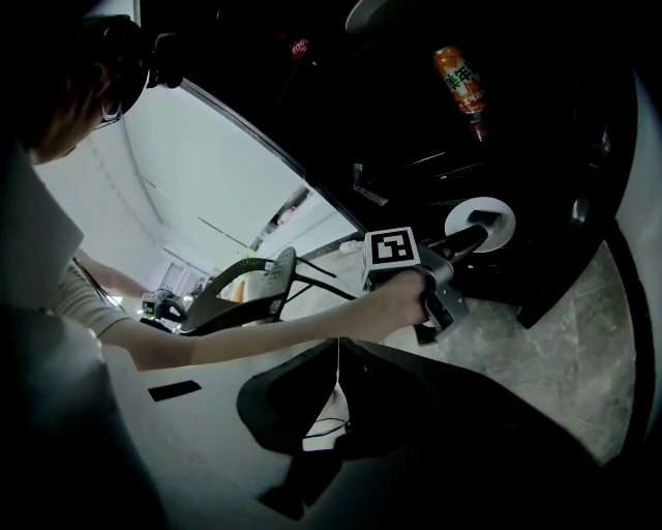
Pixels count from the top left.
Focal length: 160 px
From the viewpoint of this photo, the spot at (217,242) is 2.0m away.
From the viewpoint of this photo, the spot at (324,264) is 1.2m away.
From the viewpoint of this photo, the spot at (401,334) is 0.5m away.
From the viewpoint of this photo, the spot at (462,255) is 0.2m away.
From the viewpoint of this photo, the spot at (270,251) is 1.5m away.
